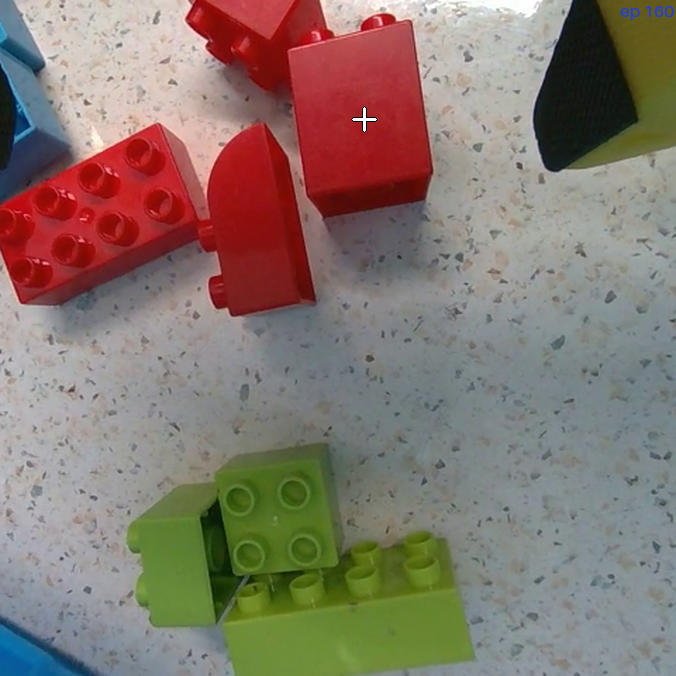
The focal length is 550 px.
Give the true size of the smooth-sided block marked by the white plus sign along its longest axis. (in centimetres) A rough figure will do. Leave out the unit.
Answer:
4
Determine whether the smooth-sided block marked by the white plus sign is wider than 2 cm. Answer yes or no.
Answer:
yes
